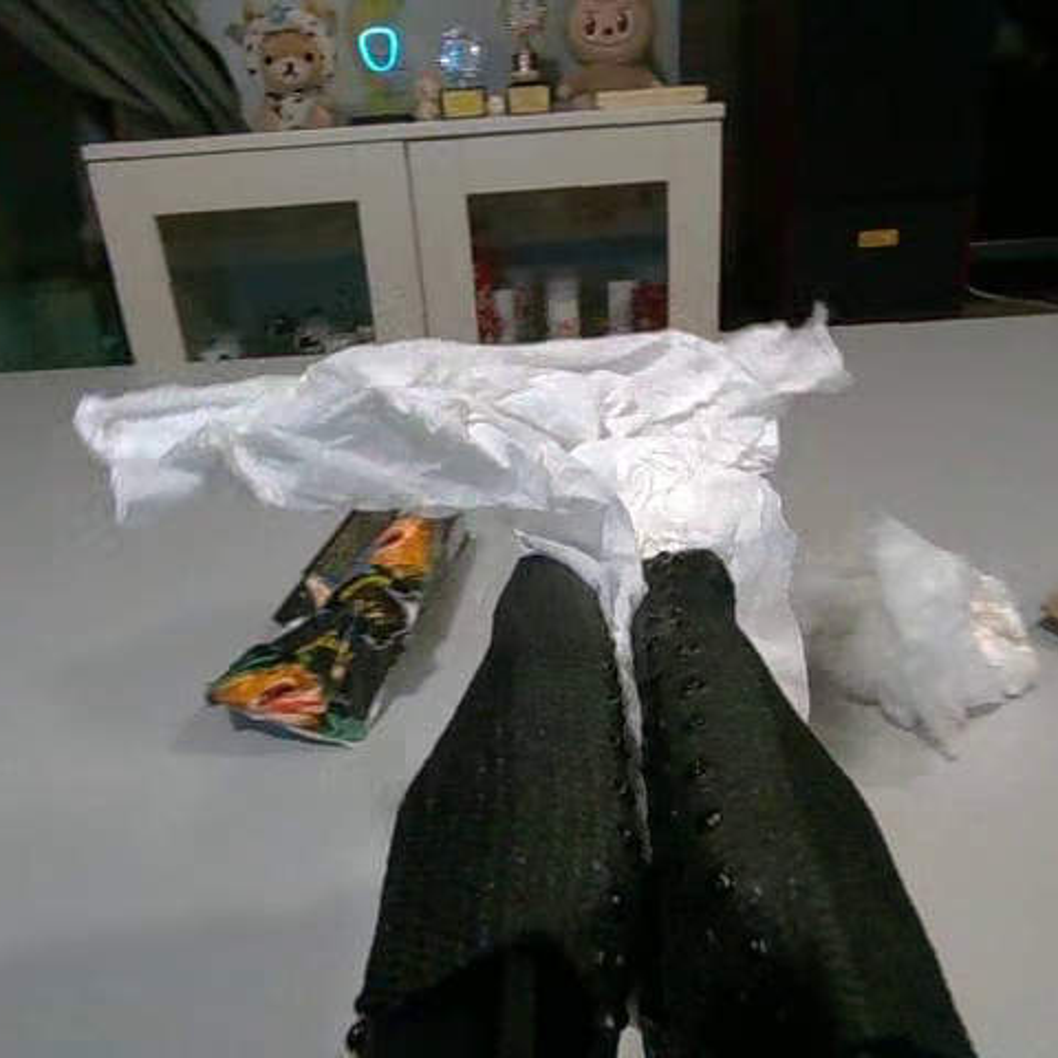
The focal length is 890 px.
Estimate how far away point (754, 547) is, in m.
0.110
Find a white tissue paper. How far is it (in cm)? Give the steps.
Location: (627, 450)
Endpoints: (76, 424), (781, 510)
Size in pixels = √((781 - 76)² + (510 - 424)²) = 710 px
True size ≈ 9.2 cm
Distance = focal length · true size / size in pixels = 890 · 9.2 / 710 = 11.5 cm
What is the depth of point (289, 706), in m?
0.232
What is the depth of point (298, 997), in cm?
16.1
